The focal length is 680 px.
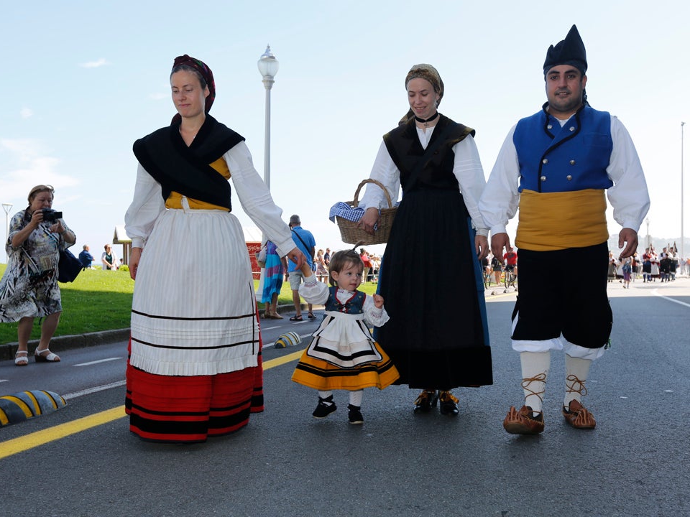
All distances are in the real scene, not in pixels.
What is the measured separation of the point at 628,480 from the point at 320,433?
1.63m

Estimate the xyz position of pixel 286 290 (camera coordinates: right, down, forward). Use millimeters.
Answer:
(-1688, 921, 19531)

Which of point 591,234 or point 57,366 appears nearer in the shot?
point 591,234

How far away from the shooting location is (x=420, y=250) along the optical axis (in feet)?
14.0

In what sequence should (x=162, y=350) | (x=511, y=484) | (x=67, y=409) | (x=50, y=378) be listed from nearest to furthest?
(x=511, y=484)
(x=162, y=350)
(x=67, y=409)
(x=50, y=378)

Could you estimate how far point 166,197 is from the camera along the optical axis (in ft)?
12.4

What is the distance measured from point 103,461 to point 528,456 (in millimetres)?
2091

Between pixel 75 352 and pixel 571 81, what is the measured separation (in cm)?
653

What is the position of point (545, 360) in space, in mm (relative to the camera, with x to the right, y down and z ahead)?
(1136, 575, 3830)

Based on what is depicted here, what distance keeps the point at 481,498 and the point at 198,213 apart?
6.75 ft

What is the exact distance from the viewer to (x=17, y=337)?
26.8 feet

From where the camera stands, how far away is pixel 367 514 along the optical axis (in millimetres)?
2590

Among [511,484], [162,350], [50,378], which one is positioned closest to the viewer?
[511,484]

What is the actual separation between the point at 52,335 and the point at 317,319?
550 cm

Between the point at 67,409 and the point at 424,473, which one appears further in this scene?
the point at 67,409

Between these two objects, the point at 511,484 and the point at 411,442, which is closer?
the point at 511,484

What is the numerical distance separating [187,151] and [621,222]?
2.48 m

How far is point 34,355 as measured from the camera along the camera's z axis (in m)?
7.43

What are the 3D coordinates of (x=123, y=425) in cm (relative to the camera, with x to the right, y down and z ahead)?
(-132, 100, 404)

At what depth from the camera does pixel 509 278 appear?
91.4 feet

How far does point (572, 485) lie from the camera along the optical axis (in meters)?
2.93

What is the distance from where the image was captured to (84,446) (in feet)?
11.8

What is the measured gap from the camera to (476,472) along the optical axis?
312 cm
